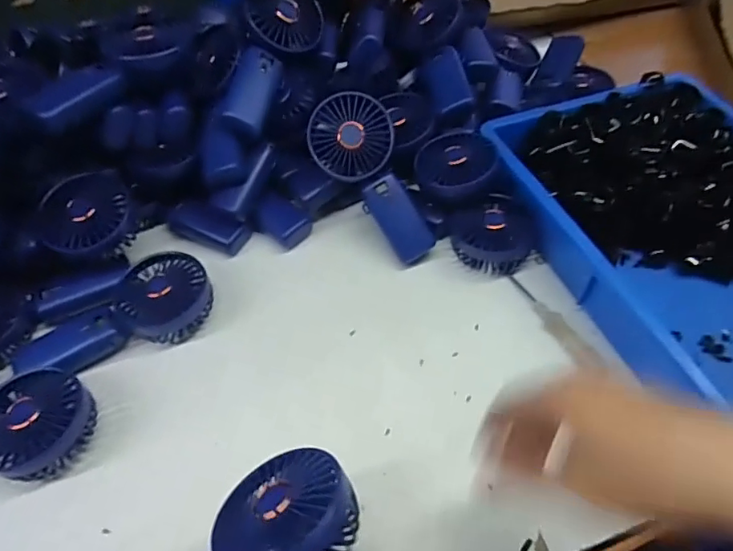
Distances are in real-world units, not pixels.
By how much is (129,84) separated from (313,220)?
227 mm

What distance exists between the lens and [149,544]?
0.41 meters

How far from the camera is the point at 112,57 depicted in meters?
0.52

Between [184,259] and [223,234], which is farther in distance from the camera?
[223,234]

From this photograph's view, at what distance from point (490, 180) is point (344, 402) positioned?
0.27m

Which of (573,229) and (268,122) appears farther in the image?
(268,122)

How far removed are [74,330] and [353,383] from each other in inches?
10.38

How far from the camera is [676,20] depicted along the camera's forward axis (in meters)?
0.87

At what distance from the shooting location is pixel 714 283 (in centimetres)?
54.7

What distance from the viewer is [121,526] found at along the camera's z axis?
416 mm

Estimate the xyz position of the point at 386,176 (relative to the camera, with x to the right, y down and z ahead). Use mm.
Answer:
(21, -103, 553)

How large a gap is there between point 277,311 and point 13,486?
25.9 centimetres

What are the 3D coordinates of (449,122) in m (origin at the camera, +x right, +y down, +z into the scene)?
(0.094, -0.174, 0.605)

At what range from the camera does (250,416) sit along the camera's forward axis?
46.1 centimetres

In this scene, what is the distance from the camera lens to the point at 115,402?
477 millimetres

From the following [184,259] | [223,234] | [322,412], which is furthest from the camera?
[223,234]

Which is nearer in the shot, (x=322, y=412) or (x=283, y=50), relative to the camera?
(x=322, y=412)

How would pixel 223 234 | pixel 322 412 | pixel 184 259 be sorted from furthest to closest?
1. pixel 223 234
2. pixel 184 259
3. pixel 322 412

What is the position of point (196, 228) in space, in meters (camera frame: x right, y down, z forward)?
(-0.182, -0.050, 0.567)

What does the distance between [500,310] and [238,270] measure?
10.93 inches

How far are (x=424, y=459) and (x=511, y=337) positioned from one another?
0.15 meters

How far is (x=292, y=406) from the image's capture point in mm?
468

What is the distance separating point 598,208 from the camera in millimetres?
532
